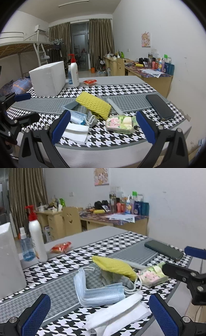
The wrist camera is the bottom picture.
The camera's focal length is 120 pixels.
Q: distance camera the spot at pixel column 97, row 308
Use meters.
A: 0.218 meters
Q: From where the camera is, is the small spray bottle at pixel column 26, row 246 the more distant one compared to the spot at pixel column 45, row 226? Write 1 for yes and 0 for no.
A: 0
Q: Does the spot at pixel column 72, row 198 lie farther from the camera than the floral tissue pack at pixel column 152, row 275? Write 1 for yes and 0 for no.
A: 1
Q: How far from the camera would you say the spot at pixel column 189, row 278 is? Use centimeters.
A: 10.7 centimeters
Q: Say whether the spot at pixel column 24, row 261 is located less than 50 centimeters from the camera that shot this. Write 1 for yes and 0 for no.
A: 1
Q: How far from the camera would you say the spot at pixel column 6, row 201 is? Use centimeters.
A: 247.4 centimeters
